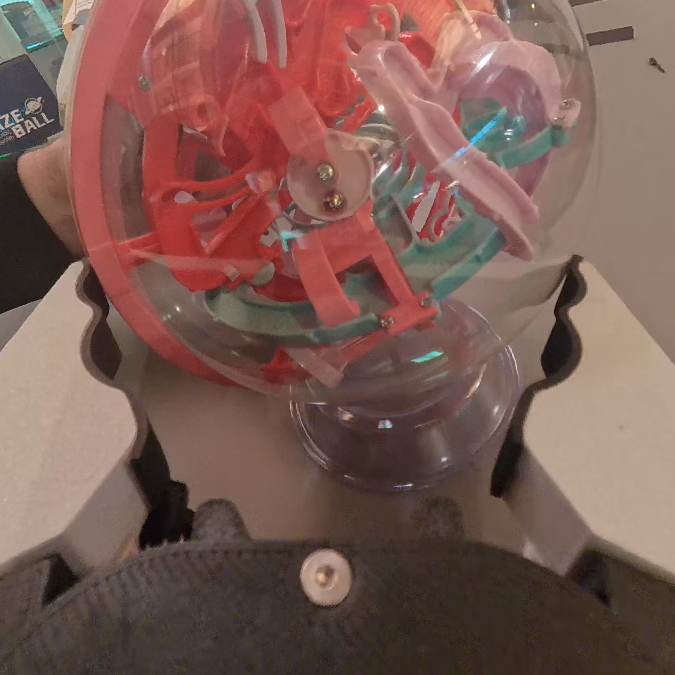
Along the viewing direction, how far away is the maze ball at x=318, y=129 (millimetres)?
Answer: 89 mm
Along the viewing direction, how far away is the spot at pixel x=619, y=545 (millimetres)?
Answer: 61 mm
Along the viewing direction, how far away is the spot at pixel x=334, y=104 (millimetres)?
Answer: 92 mm
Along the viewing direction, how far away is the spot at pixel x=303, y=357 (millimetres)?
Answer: 113 mm
